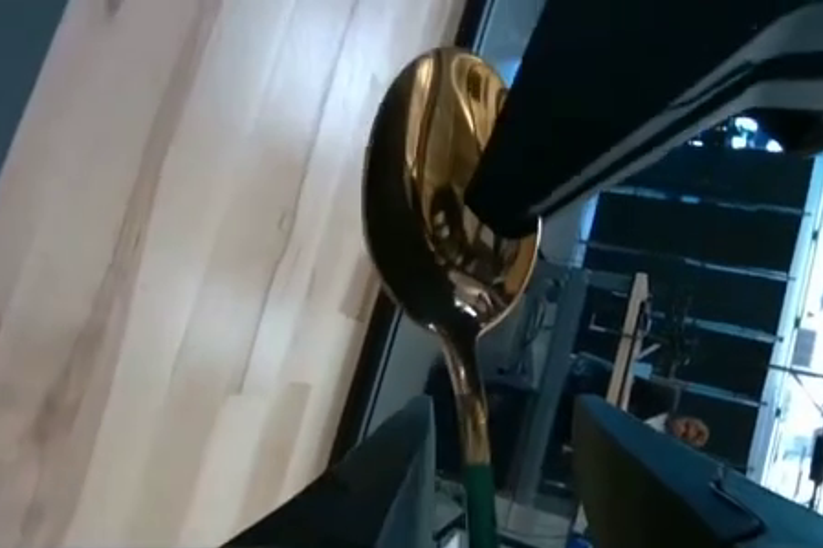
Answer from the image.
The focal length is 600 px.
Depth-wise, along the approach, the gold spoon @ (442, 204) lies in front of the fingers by 0.8 cm.
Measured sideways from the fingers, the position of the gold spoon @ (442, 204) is 1.4 cm left.
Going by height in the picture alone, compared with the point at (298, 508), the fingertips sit higher.
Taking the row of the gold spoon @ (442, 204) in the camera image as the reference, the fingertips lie below it.
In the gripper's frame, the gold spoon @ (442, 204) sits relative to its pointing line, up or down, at 3.9 cm up.
